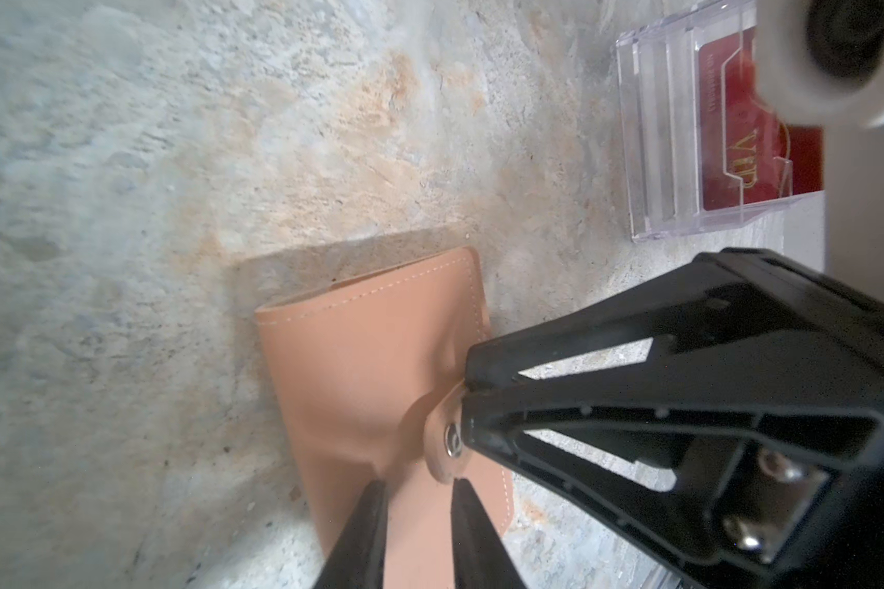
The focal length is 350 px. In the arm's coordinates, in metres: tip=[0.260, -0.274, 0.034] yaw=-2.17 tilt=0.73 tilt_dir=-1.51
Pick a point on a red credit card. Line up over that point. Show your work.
Red credit card: pixel (736, 129)
Spot straight below the gripper: (390, 470)
Error right in the picture ≈ 0.187 m
Error up in the picture ≈ 0.127 m
Picture right, in the arm's axes = (cos(yaw), sin(yaw)) = (cos(-2.17), sin(-2.17)) = (-0.564, -0.826)
Picture up, in the arm's axes = (-sin(yaw), cos(yaw)) = (0.826, -0.564)
Move = error right × picture right + error up × picture up = 0.187 × (-0.564, -0.826) + 0.127 × (0.826, -0.564) = (-0.001, -0.226) m
Target = tip + move = (0.260, -0.274) + (-0.001, -0.226) = (0.259, -0.500) m
Distance to move = √((-0.001)² + (-0.226)²) = 0.226 m
Lined up before moving (within 0.02 m)? 0.226 ≥ 0.02, so no
